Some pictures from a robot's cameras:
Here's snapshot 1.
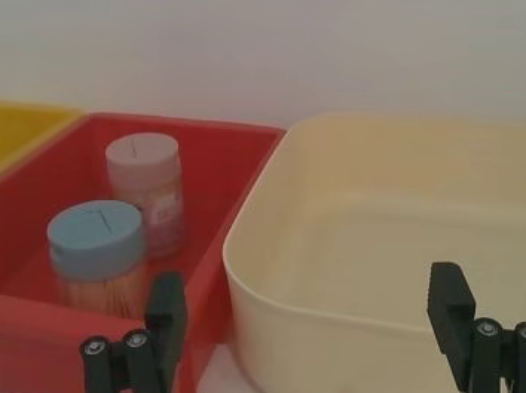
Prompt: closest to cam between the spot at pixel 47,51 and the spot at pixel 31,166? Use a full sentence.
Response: Looking at the spot at pixel 47,51 and the spot at pixel 31,166, what sits nearer the lens is the spot at pixel 31,166.

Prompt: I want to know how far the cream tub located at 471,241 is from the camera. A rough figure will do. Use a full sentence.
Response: The distance from the camera to the cream tub located at 471,241 is 434 millimetres.

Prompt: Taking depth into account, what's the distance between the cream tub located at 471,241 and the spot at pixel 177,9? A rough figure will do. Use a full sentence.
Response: Measured in 3D, the distance from the cream tub located at 471,241 to the spot at pixel 177,9 is 315 millimetres.

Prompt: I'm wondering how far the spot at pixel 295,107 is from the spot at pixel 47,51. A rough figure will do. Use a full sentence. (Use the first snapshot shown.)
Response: The distance from the spot at pixel 47,51 to the spot at pixel 295,107 is 243 millimetres.

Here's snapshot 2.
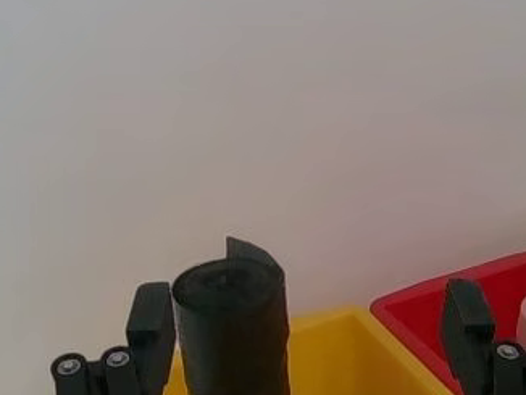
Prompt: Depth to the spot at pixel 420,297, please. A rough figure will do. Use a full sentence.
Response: Measured from the camera, the spot at pixel 420,297 is 450 millimetres away.

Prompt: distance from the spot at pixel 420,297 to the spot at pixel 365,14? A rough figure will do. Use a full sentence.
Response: The 3D distance between the spot at pixel 420,297 and the spot at pixel 365,14 comes to 199 millimetres.

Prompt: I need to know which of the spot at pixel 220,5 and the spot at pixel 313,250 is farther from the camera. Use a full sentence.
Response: In this photo, of the spot at pixel 220,5 and the spot at pixel 313,250, the more distant one is the spot at pixel 313,250.

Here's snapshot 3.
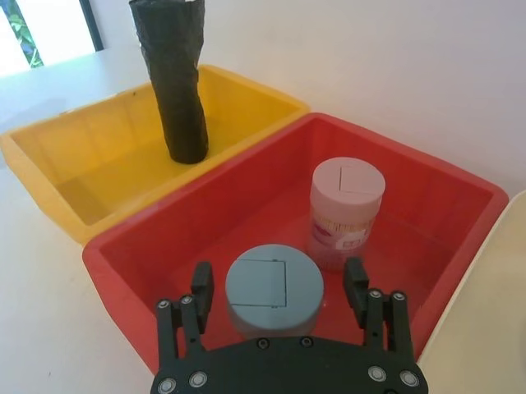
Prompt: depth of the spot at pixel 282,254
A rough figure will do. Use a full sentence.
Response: From the viewpoint of this photo, the spot at pixel 282,254 is 176 millimetres away.

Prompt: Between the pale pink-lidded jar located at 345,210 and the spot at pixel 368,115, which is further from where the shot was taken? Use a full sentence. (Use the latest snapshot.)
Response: Of the spot at pixel 368,115 and the pale pink-lidded jar located at 345,210, the camera is farther from the spot at pixel 368,115.

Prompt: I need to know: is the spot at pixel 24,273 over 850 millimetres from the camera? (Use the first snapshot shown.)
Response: No

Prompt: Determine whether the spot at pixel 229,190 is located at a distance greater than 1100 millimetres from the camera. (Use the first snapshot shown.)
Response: No

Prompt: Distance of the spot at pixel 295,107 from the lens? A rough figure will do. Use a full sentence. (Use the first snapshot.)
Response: Along the camera's viewing axis, the spot at pixel 295,107 is 517 millimetres out.

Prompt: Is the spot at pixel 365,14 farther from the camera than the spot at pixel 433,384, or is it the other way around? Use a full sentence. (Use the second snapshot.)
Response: Of the pair the spot at pixel 365,14 and the spot at pixel 433,384, the one farther out is the spot at pixel 365,14.

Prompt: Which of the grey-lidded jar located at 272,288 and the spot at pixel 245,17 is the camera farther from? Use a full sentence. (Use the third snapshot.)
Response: Between the grey-lidded jar located at 272,288 and the spot at pixel 245,17, the more distant from the lens is the spot at pixel 245,17.

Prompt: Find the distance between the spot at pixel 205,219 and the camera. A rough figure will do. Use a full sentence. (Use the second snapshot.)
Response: Looking through the camera, the spot at pixel 205,219 is about 430 millimetres away.

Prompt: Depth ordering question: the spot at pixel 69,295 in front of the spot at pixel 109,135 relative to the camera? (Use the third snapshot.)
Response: Yes

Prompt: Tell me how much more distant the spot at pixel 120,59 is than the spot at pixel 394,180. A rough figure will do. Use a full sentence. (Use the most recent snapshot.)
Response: From the viewpoint, the spot at pixel 120,59 is farther than the spot at pixel 394,180 by approximately 321 millimetres.

